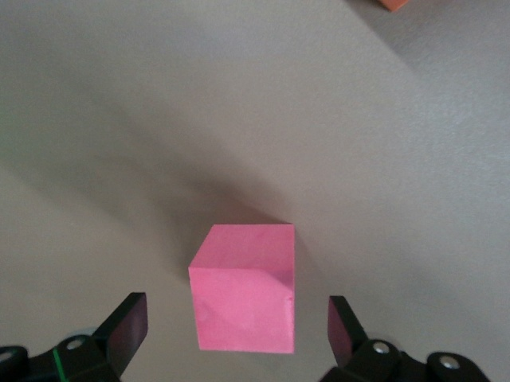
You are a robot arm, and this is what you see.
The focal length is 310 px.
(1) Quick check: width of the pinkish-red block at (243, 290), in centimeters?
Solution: 5.6 centimeters
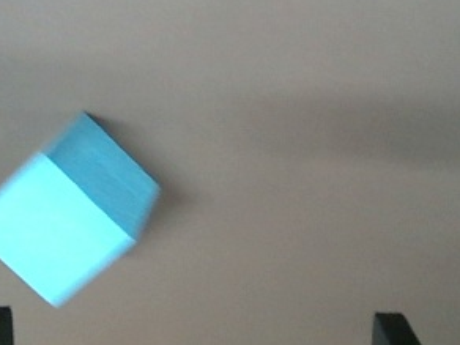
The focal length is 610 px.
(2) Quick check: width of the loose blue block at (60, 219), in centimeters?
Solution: 8.3 centimeters
